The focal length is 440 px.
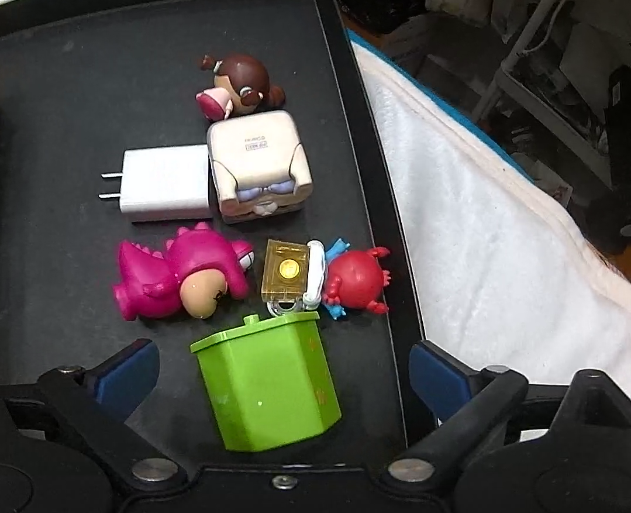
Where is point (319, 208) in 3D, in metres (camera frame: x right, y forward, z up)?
(0.002, 0.221, 0.024)

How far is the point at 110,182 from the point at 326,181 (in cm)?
11.5

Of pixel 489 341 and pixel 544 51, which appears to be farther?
pixel 544 51

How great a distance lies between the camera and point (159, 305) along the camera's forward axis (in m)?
0.174

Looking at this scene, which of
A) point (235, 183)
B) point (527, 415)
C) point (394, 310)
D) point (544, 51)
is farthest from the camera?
point (544, 51)

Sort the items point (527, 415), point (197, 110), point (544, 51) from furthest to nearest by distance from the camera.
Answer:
point (544, 51) → point (197, 110) → point (527, 415)

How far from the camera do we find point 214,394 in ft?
0.528

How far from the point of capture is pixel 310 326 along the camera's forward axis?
0.167 m

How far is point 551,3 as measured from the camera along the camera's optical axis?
1.315 ft

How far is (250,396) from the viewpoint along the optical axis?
149 mm

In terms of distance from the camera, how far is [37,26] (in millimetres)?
240

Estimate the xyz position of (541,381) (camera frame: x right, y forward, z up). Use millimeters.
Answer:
(119, 199, -65)

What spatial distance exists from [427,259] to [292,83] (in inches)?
5.08

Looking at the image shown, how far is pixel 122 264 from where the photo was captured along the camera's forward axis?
0.581ft

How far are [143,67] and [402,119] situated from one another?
162mm

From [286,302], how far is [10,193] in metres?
0.170

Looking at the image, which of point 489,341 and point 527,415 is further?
point 489,341

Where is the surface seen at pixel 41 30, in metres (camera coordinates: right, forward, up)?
(-0.199, 0.242, 0.166)

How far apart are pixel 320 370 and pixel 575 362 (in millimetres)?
147

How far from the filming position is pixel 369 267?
0.189m

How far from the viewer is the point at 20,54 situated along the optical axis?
0.234 metres

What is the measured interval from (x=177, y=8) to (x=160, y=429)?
26.5 centimetres

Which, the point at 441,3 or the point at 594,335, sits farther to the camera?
the point at 441,3
